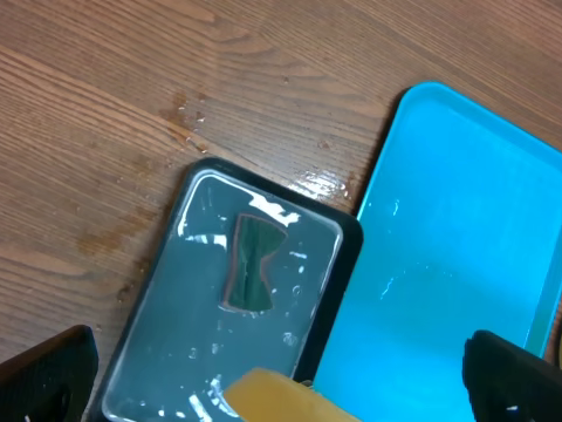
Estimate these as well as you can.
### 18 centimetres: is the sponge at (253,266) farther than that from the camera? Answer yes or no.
Yes

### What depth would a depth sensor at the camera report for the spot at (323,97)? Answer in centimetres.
Approx. 42.1 centimetres

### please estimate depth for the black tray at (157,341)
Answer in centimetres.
Approx. 36.5 centimetres

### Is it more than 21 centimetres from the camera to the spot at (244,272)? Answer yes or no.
Yes

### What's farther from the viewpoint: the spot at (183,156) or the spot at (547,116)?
The spot at (547,116)

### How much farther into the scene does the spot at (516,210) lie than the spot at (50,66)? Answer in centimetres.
Approx. 13.2 centimetres

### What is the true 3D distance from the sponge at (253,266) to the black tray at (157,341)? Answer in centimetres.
Approx. 11.7 centimetres

